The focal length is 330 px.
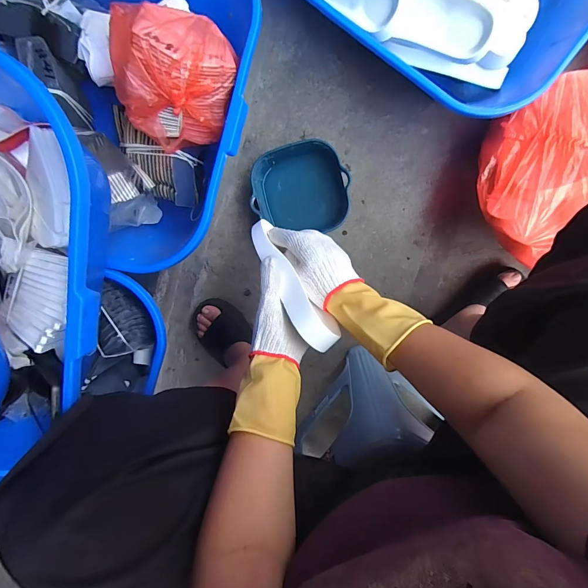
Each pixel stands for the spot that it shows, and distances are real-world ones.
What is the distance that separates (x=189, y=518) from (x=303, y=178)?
2.031 feet

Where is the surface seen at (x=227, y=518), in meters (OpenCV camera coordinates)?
(-0.065, 0.218, 0.326)

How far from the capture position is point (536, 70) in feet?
1.952

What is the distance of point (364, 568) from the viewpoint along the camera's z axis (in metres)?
0.200

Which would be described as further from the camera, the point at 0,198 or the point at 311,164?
the point at 311,164

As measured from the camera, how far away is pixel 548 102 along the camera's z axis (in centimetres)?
56.2

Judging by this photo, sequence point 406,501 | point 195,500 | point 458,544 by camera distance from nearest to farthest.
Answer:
1. point 458,544
2. point 406,501
3. point 195,500

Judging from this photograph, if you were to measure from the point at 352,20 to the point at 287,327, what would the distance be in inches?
20.89

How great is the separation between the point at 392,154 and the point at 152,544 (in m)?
0.762

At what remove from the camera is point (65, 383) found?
0.400 meters

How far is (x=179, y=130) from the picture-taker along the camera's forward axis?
539 mm

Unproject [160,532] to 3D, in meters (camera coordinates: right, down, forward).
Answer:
(-0.134, 0.240, 0.338)

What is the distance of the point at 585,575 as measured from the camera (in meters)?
0.165

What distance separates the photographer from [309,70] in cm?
71.3

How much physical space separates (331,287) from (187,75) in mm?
370

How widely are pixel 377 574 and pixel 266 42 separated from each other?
87.4cm

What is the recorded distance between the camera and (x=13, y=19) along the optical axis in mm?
559

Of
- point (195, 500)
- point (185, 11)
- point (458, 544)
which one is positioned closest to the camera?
point (458, 544)

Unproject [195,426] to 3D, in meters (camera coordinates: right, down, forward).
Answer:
(-0.124, 0.167, 0.421)

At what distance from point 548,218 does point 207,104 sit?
583 mm

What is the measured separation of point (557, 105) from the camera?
1.823 feet

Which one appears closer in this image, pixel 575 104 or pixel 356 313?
pixel 356 313
